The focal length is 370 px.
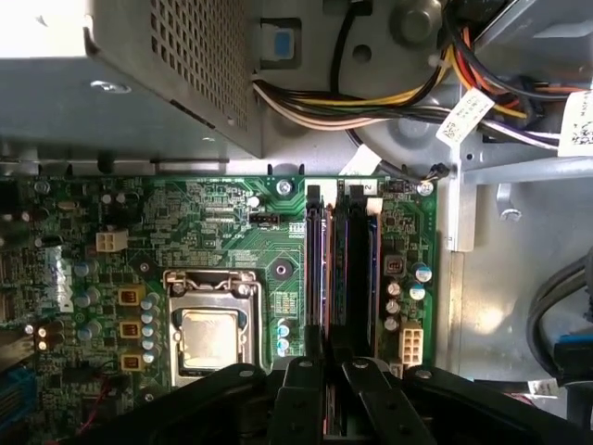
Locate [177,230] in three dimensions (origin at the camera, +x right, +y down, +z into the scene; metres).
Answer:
(-0.064, 0.002, 0.196)

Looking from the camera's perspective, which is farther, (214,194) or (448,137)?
(214,194)

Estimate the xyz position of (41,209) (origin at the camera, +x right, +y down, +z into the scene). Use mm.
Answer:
(-140, -9, 199)

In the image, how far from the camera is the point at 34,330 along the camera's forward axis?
20.4cm

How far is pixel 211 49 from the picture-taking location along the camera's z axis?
0.346ft

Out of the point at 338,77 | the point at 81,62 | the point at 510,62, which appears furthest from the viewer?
the point at 338,77

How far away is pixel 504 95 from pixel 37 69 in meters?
0.177

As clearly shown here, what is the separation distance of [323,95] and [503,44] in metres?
0.080

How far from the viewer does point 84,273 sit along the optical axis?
19.2 centimetres

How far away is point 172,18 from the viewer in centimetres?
7.6

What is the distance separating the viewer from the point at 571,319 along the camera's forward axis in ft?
0.672

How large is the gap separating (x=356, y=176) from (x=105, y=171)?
0.451 ft

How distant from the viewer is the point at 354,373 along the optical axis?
11.1 centimetres

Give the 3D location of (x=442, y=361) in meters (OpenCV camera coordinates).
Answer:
(0.083, 0.076, 0.207)

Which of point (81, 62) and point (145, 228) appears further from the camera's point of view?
point (145, 228)

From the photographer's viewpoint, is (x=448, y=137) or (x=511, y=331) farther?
(x=511, y=331)

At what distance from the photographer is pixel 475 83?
0.151m

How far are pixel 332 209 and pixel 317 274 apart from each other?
0.104 feet

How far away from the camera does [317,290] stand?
0.547 feet

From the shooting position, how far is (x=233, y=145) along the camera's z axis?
0.140 m

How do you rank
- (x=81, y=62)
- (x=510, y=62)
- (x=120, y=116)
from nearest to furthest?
(x=81, y=62) → (x=120, y=116) → (x=510, y=62)

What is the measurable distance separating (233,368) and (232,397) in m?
0.014
